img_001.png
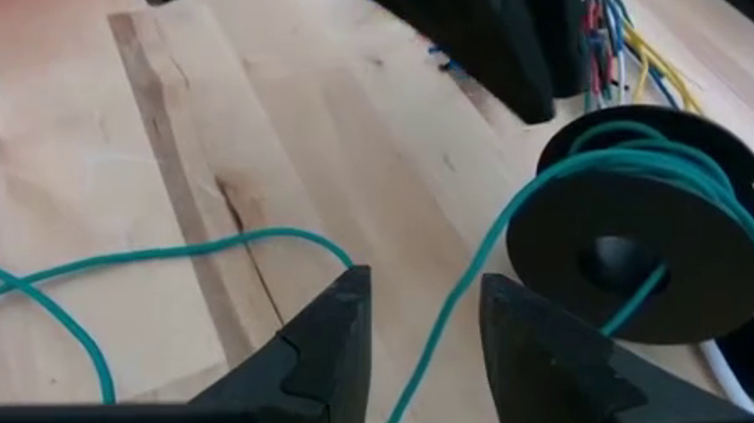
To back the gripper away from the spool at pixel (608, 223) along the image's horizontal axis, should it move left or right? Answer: Left
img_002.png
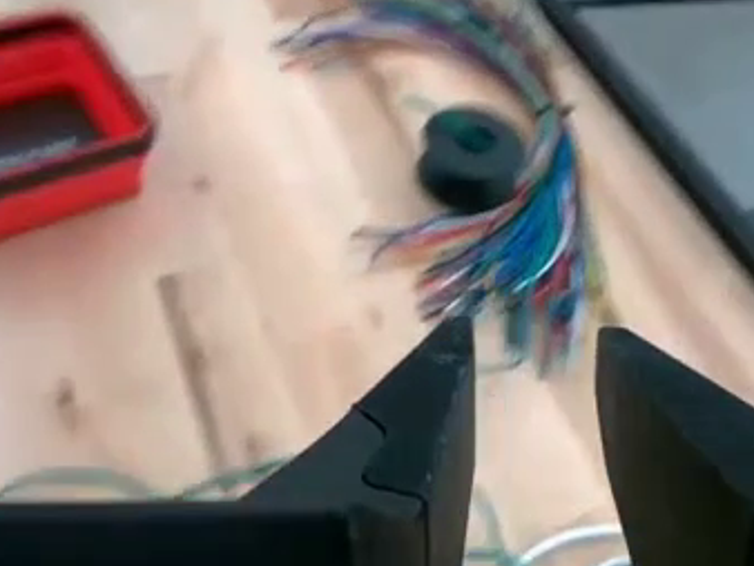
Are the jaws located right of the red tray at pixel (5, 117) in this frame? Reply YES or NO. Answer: YES
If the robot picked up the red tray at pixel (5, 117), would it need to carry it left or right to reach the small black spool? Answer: Right
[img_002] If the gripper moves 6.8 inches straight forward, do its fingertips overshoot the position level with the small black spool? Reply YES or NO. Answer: NO
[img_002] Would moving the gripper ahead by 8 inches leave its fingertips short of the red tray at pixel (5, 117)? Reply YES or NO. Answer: YES
